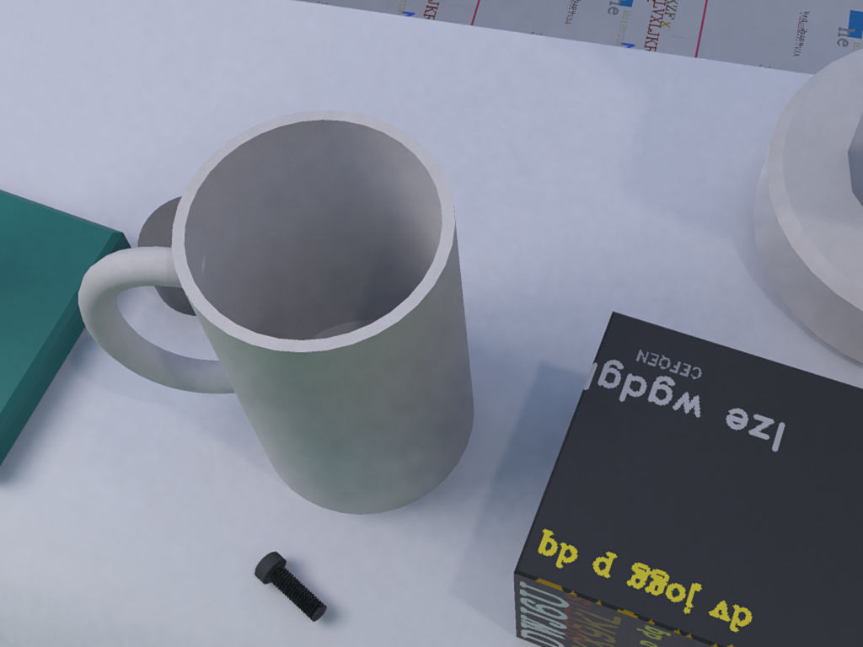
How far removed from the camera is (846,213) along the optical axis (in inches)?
14.59

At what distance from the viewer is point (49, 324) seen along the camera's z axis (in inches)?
15.56

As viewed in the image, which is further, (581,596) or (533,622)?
(533,622)

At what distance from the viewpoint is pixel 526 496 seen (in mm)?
373

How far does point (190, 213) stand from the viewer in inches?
11.76

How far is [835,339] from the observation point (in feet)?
1.25

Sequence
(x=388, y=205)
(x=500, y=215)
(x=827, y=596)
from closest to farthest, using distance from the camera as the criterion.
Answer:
1. (x=827, y=596)
2. (x=388, y=205)
3. (x=500, y=215)

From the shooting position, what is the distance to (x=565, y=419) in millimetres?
384

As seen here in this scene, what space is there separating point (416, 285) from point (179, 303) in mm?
86

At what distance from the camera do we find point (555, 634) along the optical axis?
1.093 feet

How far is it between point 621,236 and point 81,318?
17.9cm

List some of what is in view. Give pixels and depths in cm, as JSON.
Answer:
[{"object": "bolt", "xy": [289, 585], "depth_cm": 35.8}]

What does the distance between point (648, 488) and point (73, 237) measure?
0.21 meters

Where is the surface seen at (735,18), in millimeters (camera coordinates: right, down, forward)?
(347, -348, 1419)

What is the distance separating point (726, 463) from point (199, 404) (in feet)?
0.56

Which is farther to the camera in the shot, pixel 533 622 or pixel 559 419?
pixel 559 419

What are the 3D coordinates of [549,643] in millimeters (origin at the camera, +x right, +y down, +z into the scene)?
(33, 88, 344)

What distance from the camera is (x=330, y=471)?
0.34 meters
